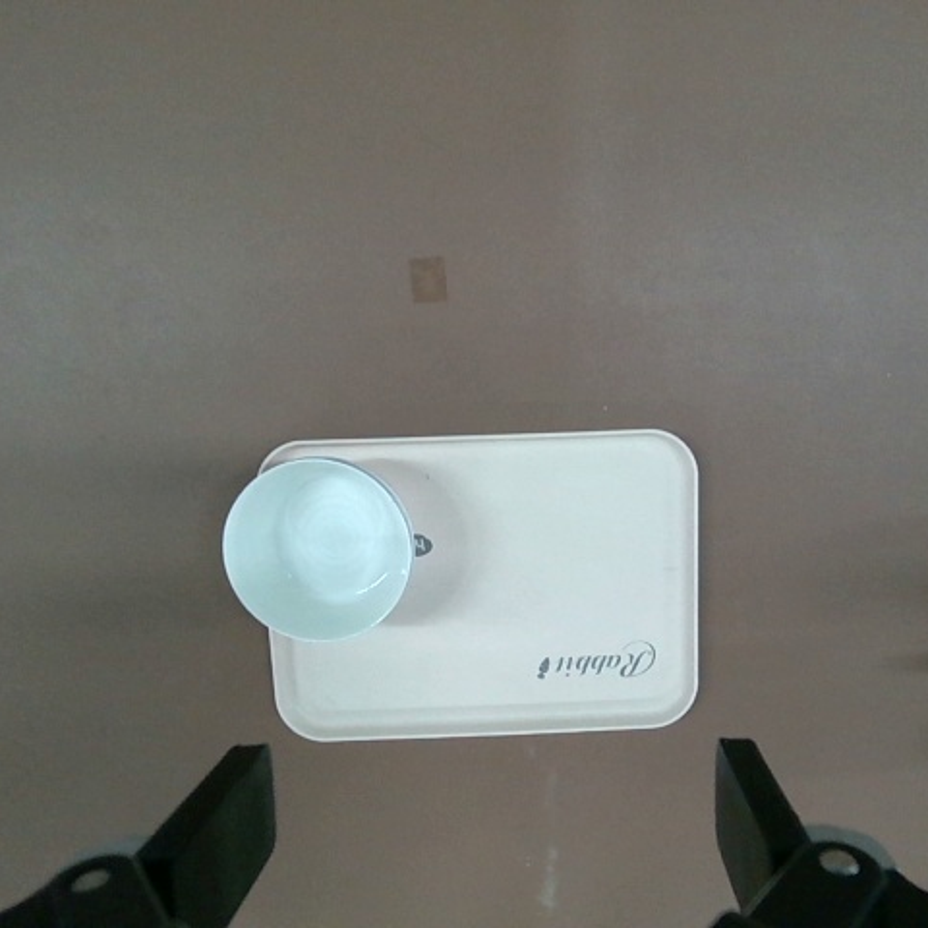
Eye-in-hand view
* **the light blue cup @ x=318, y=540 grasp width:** 12 cm
